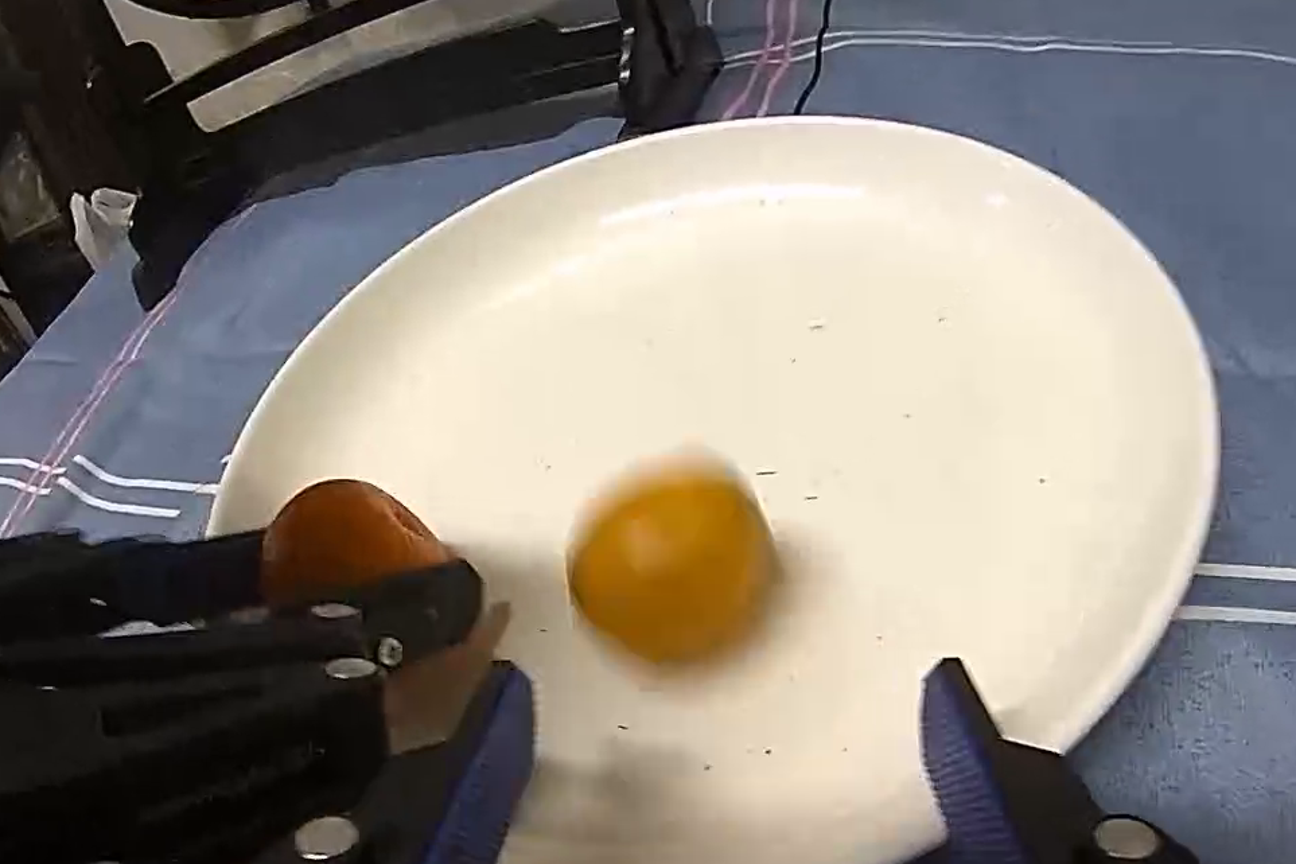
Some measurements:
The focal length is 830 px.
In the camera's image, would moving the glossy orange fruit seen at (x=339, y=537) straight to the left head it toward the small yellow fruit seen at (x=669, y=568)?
No.
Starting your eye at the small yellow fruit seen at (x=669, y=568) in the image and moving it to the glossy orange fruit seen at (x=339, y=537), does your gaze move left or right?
Left.
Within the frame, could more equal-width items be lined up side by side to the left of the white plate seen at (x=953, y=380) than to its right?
Yes.
